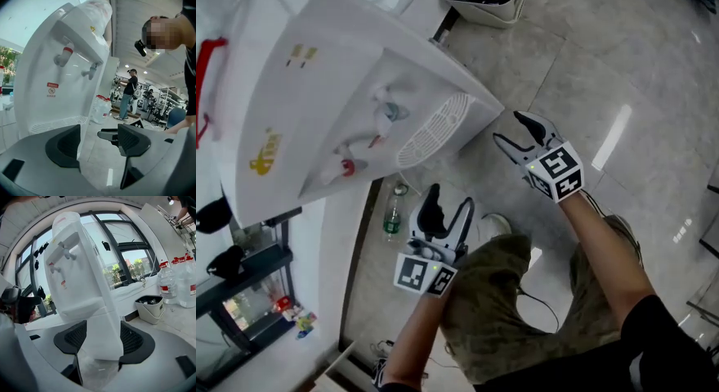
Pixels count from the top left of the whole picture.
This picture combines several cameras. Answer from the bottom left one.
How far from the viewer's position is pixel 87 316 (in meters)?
0.211

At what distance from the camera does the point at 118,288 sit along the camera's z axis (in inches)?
31.89

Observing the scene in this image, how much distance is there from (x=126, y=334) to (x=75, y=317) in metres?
0.218

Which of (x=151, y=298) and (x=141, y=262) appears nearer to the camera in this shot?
(x=151, y=298)

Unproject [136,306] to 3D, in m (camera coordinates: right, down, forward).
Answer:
(0.408, 0.138, 0.536)

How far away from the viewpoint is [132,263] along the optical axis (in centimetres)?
89.6

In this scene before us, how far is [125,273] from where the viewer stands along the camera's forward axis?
81.1 cm

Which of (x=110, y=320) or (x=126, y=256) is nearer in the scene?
(x=110, y=320)

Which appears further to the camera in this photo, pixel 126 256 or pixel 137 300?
pixel 126 256

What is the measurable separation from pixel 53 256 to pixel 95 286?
10.56 inches

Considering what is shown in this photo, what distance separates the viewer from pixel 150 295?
49.2cm

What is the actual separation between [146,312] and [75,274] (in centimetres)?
61.0

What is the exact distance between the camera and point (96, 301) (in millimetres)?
179

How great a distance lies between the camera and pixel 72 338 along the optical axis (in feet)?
0.206

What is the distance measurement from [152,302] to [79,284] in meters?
0.660

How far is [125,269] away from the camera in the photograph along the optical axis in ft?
2.653

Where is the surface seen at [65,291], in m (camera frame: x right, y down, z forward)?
(-0.155, -0.010, 0.264)

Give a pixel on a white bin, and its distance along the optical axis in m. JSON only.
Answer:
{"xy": [152, 308], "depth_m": 0.342}
